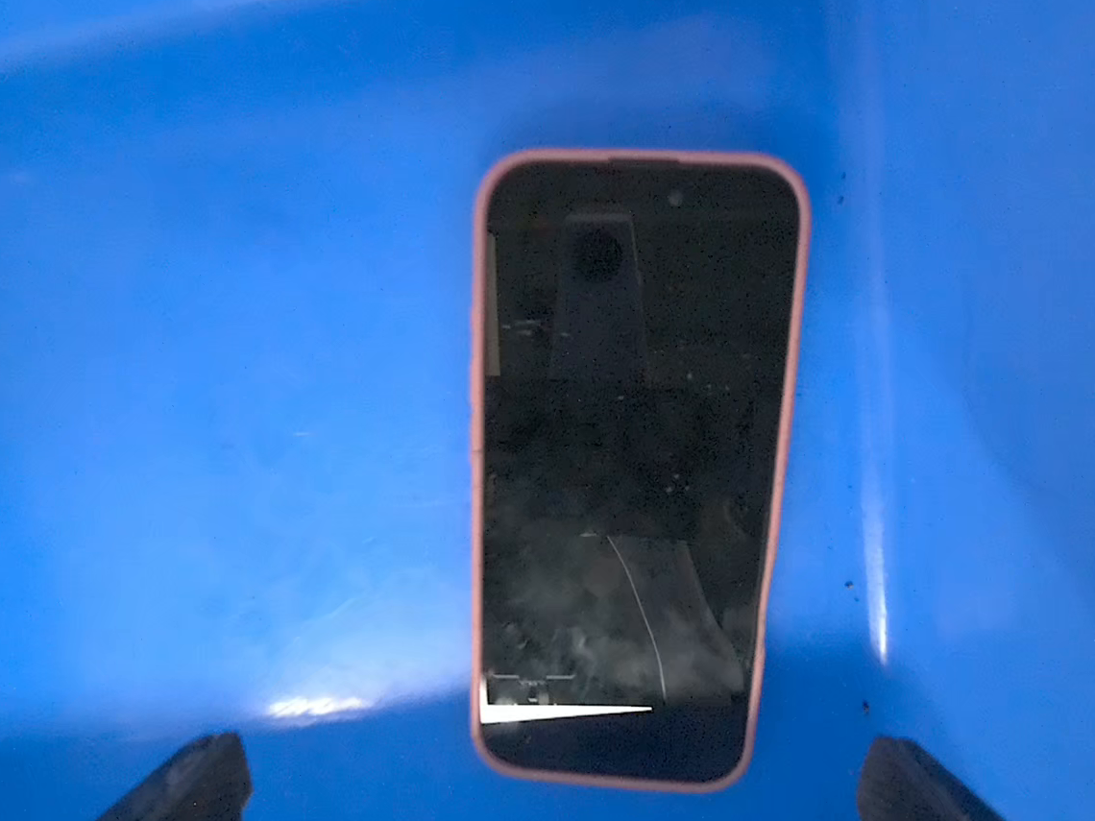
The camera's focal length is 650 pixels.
The real-world length of the pink-edged phone comes to approximately 15.1 centimeters.
In reality, the pink-edged phone is 7.7 centimeters wide.
From where the picture was taken, the pink-edged phone is about 15.6 centimeters away.
